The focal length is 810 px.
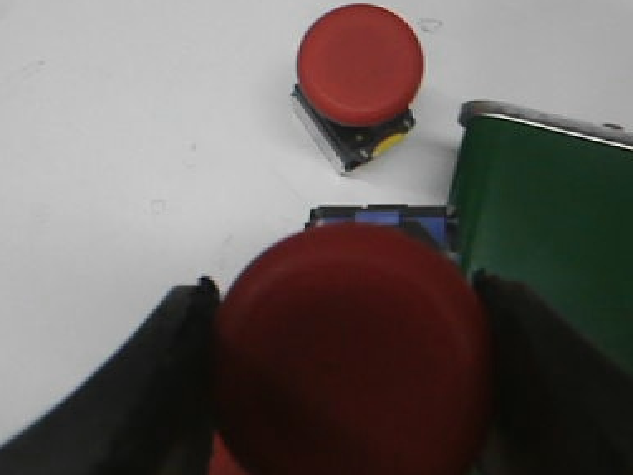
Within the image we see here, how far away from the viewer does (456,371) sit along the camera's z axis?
108 millimetres

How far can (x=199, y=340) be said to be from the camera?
0.113 meters

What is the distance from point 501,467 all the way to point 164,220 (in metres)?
0.214

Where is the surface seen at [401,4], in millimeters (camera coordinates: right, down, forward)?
(34, -93, 316)

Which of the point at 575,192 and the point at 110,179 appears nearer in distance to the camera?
the point at 575,192

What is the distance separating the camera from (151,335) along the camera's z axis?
107mm

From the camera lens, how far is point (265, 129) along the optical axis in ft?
1.018

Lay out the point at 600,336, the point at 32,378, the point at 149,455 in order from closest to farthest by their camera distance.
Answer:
1. the point at 149,455
2. the point at 600,336
3. the point at 32,378

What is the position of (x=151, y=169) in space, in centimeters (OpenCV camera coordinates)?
(-6.2, -2.6, 30.8)

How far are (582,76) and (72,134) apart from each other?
19.8 cm

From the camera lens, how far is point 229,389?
112 millimetres

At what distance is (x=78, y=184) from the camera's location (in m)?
0.307

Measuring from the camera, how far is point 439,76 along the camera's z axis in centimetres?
31.3

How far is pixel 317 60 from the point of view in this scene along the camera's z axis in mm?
238

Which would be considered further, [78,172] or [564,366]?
[78,172]

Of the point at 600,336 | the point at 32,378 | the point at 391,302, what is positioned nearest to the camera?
the point at 391,302

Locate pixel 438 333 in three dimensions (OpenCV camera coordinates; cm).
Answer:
(1.6, 1.2, 10.8)

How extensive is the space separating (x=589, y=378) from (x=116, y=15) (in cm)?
26.8

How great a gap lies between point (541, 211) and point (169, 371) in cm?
16.5

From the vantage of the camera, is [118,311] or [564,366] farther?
[118,311]

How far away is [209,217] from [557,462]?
0.747ft

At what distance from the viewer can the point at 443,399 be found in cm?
10.8
